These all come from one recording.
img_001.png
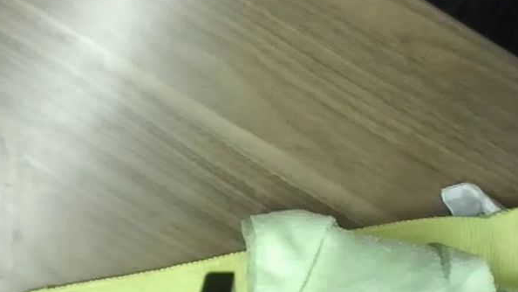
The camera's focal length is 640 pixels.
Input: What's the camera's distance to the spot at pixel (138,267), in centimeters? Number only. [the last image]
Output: 33.6
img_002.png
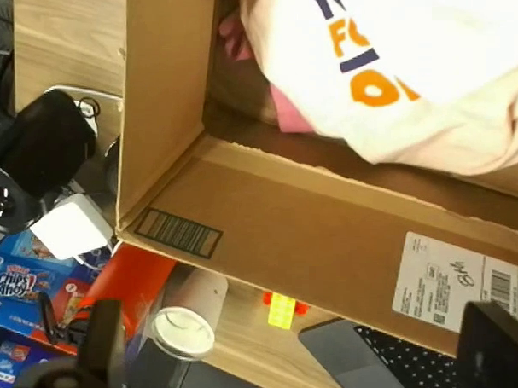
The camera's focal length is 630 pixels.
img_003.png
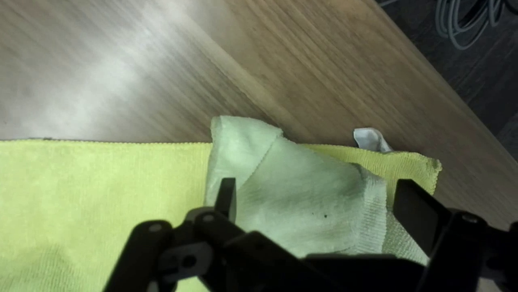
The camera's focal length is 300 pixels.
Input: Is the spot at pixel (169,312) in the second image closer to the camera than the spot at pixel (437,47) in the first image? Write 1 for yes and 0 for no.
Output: 0
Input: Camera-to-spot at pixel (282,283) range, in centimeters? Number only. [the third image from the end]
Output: 29.8
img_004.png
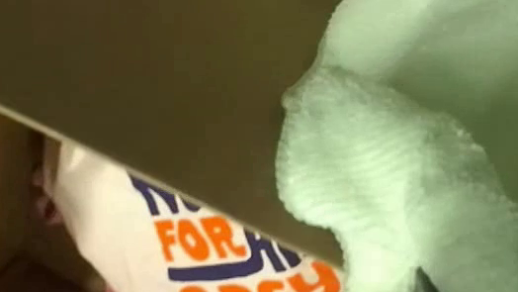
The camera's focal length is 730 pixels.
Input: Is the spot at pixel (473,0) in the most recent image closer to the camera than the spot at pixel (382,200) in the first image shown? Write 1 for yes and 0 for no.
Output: 1
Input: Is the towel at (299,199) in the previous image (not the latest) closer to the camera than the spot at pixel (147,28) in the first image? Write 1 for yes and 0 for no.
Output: 1
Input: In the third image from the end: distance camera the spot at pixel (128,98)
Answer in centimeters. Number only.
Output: 48.4
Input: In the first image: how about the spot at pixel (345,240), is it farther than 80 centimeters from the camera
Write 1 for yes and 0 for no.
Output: 0
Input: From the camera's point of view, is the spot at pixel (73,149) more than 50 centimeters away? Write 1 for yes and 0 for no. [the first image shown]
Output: 0
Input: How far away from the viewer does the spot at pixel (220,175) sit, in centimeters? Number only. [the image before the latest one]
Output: 17.2
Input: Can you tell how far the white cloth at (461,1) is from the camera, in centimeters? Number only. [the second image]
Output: 56.0
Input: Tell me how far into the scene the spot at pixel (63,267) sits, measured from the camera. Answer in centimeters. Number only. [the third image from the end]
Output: 85.8
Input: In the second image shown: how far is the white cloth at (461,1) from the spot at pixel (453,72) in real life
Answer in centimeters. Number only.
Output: 6.4
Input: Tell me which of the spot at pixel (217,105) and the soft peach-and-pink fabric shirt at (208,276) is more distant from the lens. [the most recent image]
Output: soft peach-and-pink fabric shirt at (208,276)
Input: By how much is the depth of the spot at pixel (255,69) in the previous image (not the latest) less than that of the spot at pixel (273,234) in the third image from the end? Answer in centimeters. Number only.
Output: 38.5
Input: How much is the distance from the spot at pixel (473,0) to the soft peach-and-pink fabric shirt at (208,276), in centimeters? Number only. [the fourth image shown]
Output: 36.3
